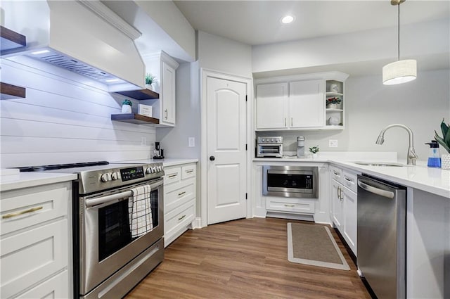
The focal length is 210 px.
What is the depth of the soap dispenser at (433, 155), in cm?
169.4
